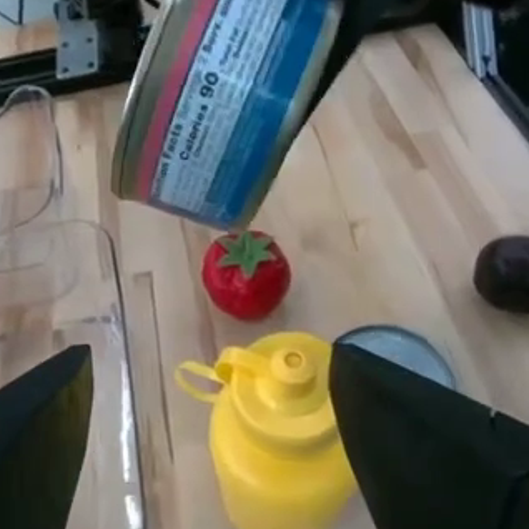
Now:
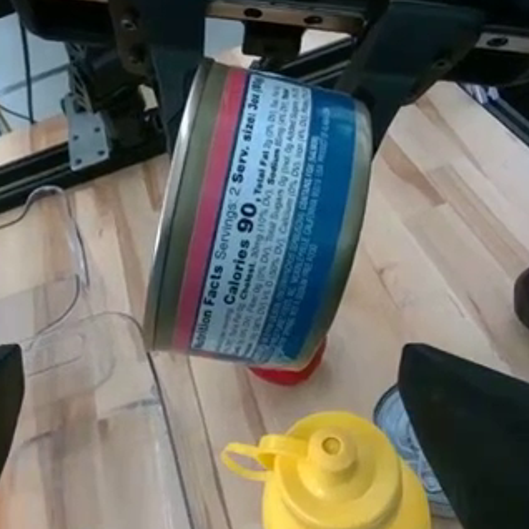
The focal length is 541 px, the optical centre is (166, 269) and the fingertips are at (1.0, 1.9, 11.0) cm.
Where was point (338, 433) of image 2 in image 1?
[301, 349]
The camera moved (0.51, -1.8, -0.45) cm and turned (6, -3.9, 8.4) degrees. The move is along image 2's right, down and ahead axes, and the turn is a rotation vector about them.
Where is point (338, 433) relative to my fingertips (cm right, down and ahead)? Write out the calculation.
In image 1: (301, 349)
Lens distortion: small
Corrected for the turn = (301, 349) rotated by (-6, 3.9, -8.4) degrees = (359, 386)
Parallax in y = 386 − 433 = -47 px
Pixels from centre = 386 − 269 = 117 px
Depth = (focal length × move down − pixels from centre × move ahead) / parallax = (541 × (-1.8) − 117 × (-0.45)) / (-47) = (-973.8 − (-52.65)) / (-47) = -921.15 / (-47) = 19.6 cm
Right of the camera = (x − centre x) × depth / focal length = (338 − 166) × 19.6 / 541 = 6.2 cm
Down from the camera = (y − centre y) × depth / focal length = (433 − 269) × 19.6 / 541 = 5.9 cm
Offset = (right, down, depth) − fingertips = (6.2, 5.9, 19.6) − (1.0, 1.9, 11.0) = (5.2, 4.0, 8.6) cm
Between the fingers? no
